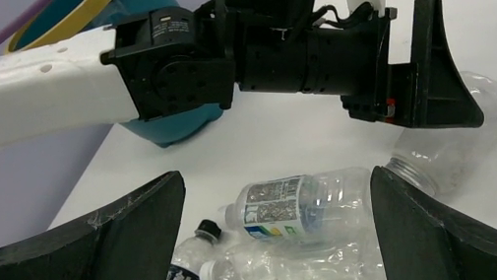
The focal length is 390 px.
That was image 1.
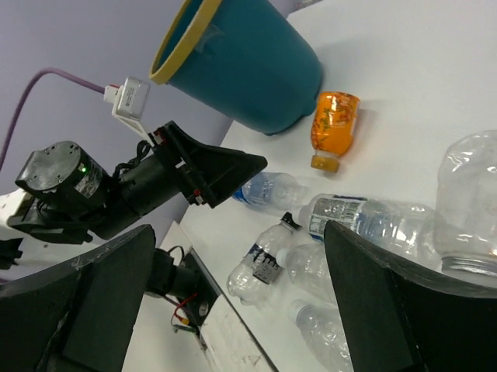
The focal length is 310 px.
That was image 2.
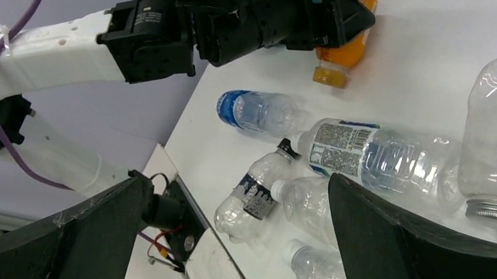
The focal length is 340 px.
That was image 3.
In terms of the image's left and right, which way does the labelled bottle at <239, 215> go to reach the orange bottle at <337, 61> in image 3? right
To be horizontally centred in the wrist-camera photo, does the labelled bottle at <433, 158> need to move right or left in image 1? left
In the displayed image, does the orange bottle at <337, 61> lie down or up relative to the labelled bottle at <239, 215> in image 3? up
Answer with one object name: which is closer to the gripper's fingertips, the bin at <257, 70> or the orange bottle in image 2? the orange bottle
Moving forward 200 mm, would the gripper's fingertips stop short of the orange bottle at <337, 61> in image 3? yes
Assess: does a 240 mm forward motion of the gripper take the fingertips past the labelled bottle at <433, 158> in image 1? yes
